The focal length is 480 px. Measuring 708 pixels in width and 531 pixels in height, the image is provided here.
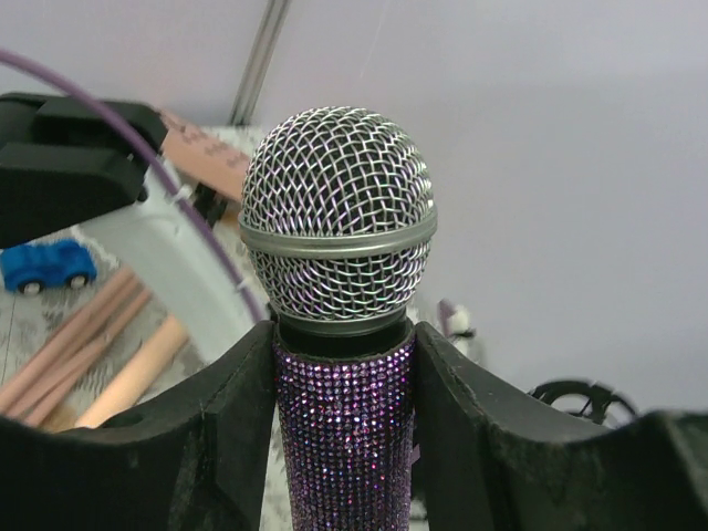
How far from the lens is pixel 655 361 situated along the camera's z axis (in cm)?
64.8

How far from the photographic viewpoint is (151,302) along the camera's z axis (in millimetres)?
609

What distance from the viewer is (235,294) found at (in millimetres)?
377

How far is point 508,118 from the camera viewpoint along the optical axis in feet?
2.284

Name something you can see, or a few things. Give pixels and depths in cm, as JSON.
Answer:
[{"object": "legs", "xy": [77, 353], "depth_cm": 49.0}, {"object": "mic", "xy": [340, 209], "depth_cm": 10.5}, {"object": "blue toy car", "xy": [45, 266], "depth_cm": 53.7}]

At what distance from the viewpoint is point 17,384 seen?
0.420 m

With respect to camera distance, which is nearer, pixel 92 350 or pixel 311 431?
pixel 311 431

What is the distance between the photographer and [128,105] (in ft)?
1.054

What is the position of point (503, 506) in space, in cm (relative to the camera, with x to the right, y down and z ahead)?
(1.9, 3.1, 6.1)

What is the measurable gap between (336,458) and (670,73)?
25.27 inches

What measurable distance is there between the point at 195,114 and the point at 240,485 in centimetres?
99.9

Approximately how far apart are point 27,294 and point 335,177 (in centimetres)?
57.2

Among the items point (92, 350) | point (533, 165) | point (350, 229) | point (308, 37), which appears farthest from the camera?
point (308, 37)

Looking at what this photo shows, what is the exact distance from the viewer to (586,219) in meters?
0.661

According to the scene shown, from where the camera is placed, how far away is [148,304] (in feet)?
1.988

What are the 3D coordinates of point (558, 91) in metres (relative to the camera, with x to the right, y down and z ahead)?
(0.274, -0.234, 0.644)

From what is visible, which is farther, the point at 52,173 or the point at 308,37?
the point at 308,37

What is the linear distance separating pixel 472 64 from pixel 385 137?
26.55 inches
